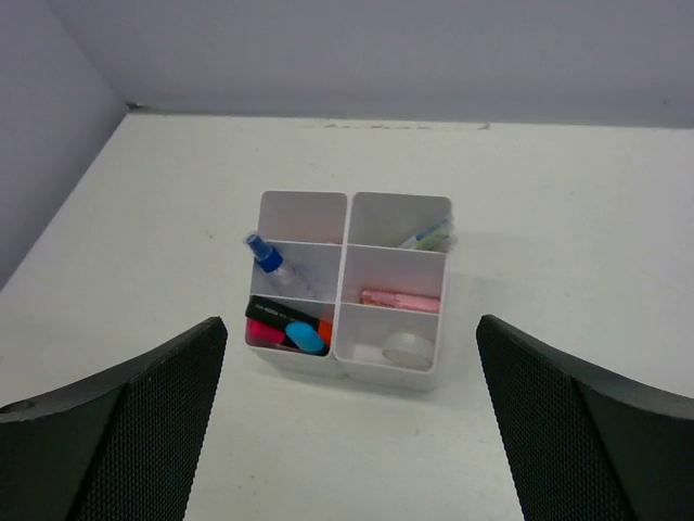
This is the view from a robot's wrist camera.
Which is further off, the spot at pixel [138, 244] or the spot at pixel [594, 359]?
the spot at pixel [138, 244]

between the spot at pixel [587, 502] and the spot at pixel [118, 99] which is further from camera
the spot at pixel [118, 99]

Find the distance between the spot at pixel [138, 244] and the spot at pixel [398, 99]. A rough figure will do.
roughly 44 cm

I want to know how far the spot at pixel [110, 340] is from the camera. A rough figure will do.
roughly 54 cm

